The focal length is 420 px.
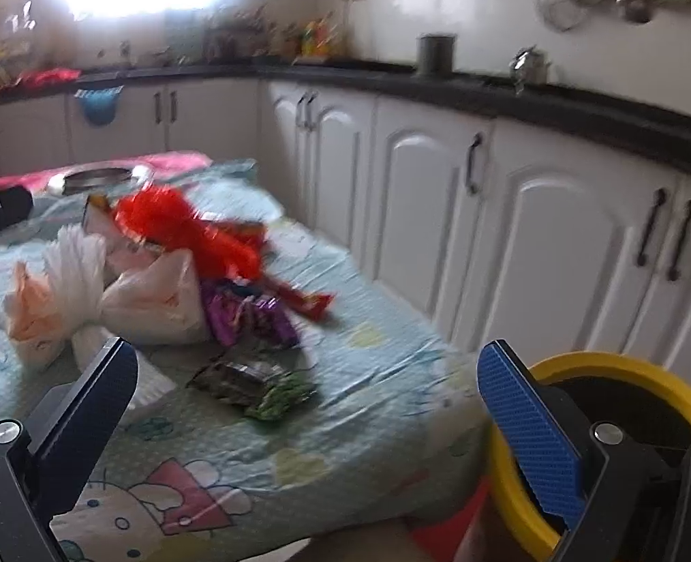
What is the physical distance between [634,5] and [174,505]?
1.383 m

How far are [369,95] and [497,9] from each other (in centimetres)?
65.7

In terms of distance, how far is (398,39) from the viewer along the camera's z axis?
163.3 centimetres

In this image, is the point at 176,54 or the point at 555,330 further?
the point at 176,54

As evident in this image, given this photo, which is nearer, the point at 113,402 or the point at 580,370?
the point at 113,402

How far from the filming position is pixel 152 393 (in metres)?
0.220

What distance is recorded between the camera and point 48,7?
1328 millimetres

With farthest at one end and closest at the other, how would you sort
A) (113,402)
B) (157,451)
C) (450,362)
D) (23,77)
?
(23,77), (450,362), (157,451), (113,402)

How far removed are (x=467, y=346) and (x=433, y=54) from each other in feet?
2.974

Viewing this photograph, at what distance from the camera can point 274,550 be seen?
0.231 metres

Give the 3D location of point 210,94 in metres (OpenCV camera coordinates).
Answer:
(-0.550, -0.762, 1.536)

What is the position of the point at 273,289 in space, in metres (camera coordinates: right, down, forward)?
(-0.064, 0.008, 0.372)

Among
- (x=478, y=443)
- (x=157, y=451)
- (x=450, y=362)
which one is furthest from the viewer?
(x=450, y=362)

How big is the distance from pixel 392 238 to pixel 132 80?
1.172 metres

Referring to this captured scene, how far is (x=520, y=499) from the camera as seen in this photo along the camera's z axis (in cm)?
25.1

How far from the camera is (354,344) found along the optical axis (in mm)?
329

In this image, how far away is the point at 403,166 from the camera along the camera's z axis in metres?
1.012

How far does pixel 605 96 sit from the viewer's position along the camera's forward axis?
0.960 meters

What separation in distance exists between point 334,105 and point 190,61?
42.96 inches

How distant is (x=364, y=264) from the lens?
127.4 cm

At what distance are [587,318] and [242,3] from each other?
7.166 ft

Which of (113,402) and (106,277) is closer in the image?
(113,402)

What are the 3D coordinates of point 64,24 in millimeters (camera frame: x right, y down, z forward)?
(-1385, -1234, 1428)
